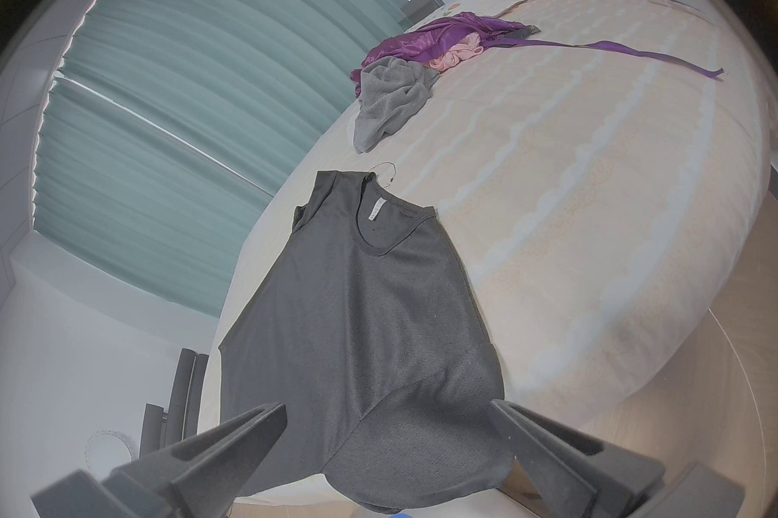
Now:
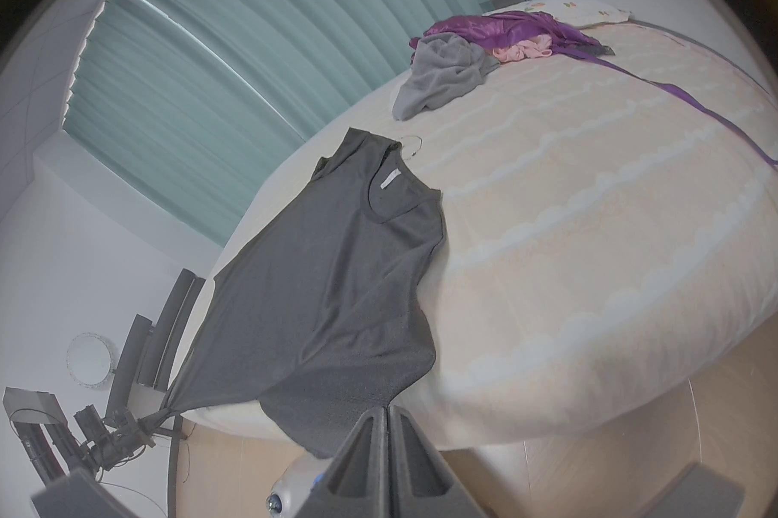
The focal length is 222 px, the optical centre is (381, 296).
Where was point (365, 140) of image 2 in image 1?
[336, 179]
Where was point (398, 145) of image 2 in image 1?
[372, 176]
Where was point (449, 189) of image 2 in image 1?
[441, 203]
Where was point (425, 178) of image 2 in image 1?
[413, 199]
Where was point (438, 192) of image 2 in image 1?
[431, 208]
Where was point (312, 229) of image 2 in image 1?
[311, 278]
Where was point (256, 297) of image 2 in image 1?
[270, 361]
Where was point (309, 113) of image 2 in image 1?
[268, 168]
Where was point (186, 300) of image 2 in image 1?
[193, 379]
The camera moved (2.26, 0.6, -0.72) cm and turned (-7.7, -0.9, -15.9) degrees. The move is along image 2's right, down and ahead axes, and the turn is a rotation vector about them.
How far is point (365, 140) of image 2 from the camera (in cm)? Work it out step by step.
In image 1: (336, 179)
Lens distortion: too large to triangulate
Depth ≈ 37.3 cm
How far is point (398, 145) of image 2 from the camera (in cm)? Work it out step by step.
In image 1: (372, 176)
Lens distortion: too large to triangulate
Depth ≈ 29.2 cm
